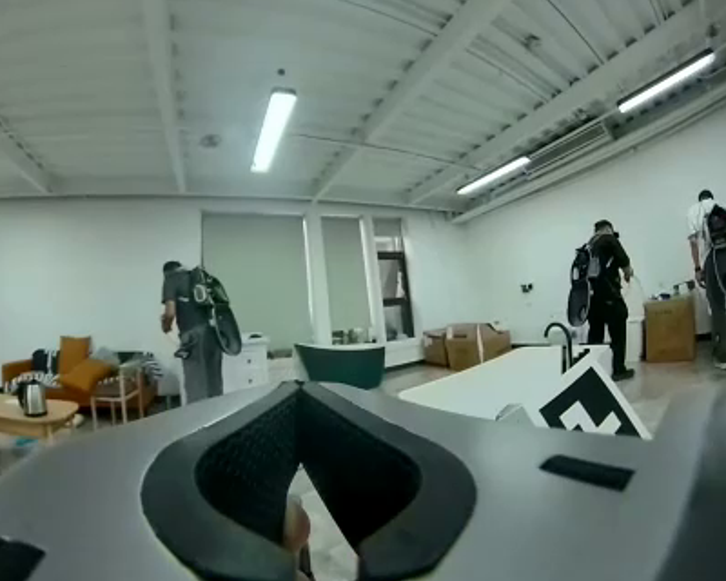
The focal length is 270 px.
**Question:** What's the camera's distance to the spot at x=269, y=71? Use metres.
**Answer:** 1.574 m

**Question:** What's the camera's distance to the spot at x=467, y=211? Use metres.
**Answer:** 5.026 m

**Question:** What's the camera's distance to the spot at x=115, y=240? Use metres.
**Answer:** 2.530 m

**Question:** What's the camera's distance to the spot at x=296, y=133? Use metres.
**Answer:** 2.456 m

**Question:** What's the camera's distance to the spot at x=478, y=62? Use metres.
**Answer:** 1.809 m

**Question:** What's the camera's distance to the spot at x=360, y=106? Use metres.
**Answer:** 2.221 m

